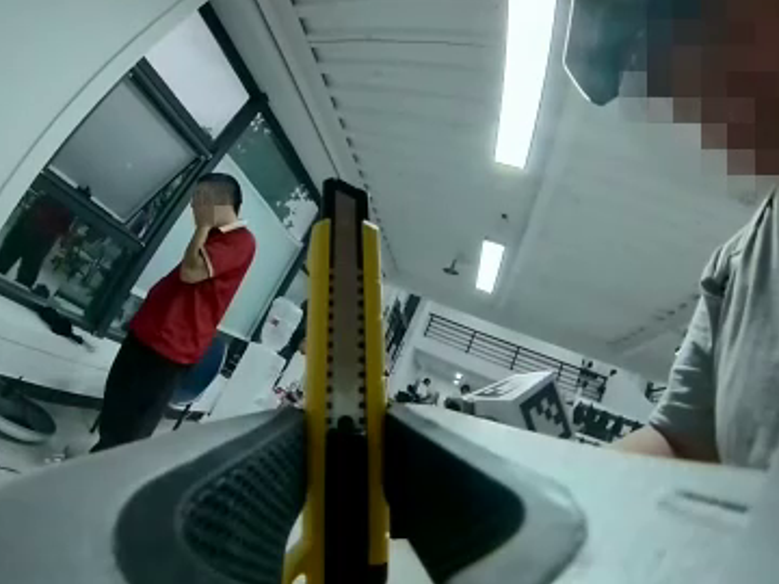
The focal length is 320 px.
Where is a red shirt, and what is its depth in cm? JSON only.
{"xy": [180, 314], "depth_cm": 115.3}
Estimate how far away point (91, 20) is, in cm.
107.8
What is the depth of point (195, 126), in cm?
207.4
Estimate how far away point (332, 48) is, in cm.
217.4
